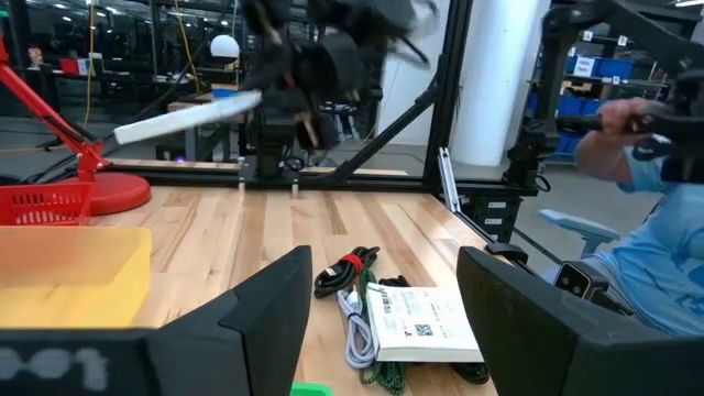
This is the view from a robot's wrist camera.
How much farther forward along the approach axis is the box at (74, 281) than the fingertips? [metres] It's 0.231 m.
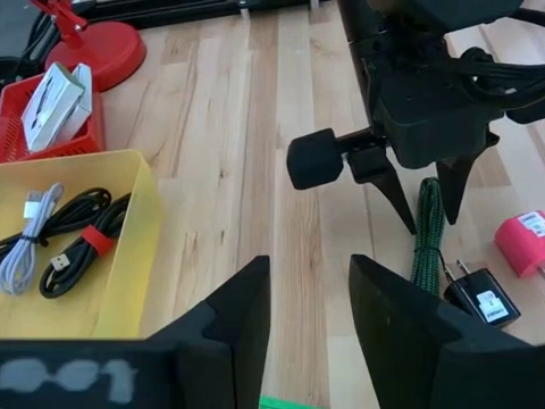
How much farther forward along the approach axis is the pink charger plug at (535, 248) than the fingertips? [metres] It's 0.147 m.
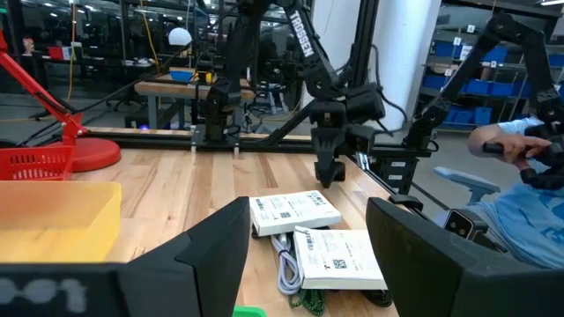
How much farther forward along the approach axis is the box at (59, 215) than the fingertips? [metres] It's 0.233 m.
